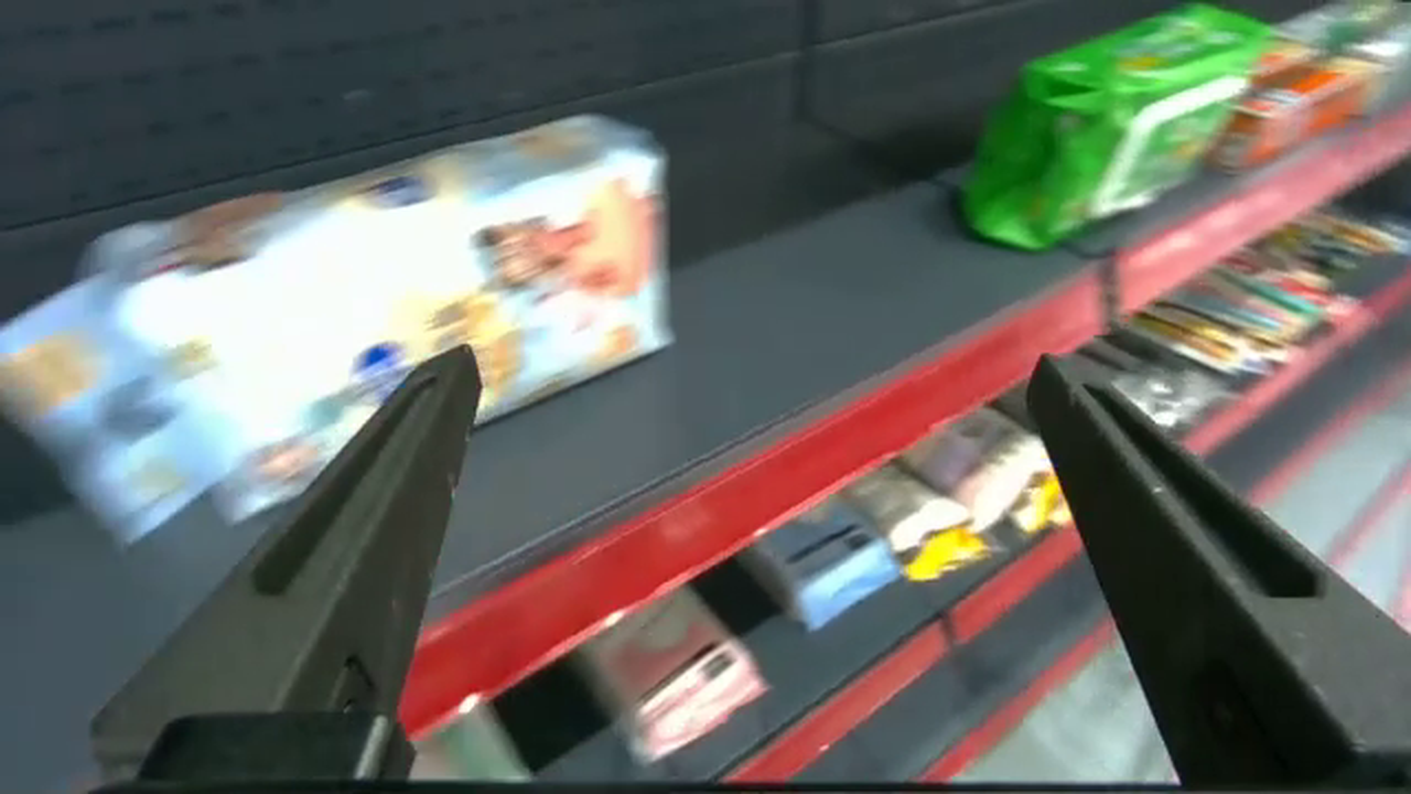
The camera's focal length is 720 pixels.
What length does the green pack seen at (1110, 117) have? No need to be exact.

19 cm.

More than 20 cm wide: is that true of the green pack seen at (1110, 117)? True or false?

false

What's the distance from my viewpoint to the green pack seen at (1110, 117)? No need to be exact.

The green pack seen at (1110, 117) sits about 40 cm away.

